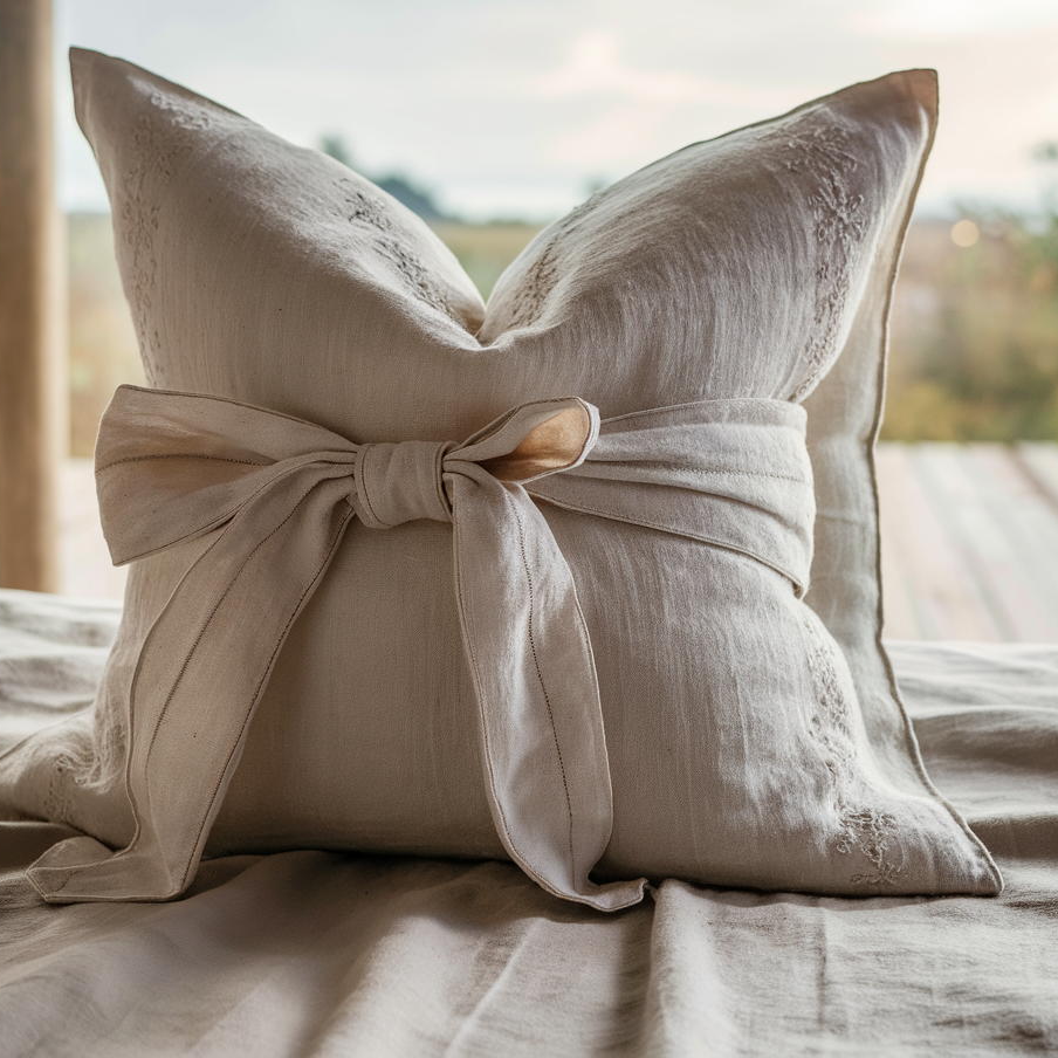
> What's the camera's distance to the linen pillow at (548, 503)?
84.7 centimeters
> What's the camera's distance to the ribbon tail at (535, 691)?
81.3 centimeters
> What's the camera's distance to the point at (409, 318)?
84.3 centimeters
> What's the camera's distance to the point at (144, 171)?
94.0 centimeters
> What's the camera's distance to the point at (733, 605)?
84.6 centimeters
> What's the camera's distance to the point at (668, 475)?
84.6 centimeters
